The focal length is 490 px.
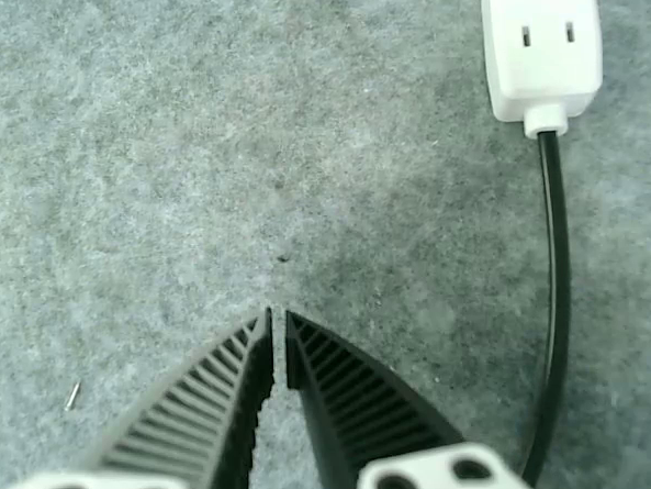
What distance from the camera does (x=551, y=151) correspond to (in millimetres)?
138

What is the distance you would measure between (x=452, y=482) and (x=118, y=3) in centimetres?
18.6

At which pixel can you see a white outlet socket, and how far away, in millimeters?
(541, 43), 139 millimeters

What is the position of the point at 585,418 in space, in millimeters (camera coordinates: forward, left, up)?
(129, -68, -45)

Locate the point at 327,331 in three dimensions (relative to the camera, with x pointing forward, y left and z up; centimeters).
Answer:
(11.5, -0.1, -2.0)

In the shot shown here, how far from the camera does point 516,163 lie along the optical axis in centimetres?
14.2

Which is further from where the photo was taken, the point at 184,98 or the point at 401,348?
the point at 184,98

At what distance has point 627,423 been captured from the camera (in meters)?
0.127

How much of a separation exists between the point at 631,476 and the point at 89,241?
0.567ft

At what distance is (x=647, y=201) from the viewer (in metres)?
0.133

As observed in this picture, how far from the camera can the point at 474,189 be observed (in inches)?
5.65

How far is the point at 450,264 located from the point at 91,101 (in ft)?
0.446

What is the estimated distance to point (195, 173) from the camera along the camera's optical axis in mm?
163

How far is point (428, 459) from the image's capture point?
0.239 feet

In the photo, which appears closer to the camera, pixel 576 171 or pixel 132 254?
pixel 576 171

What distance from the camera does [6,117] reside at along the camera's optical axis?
0.185m

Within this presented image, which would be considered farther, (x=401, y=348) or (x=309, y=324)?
(x=401, y=348)

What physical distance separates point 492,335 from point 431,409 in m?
0.055
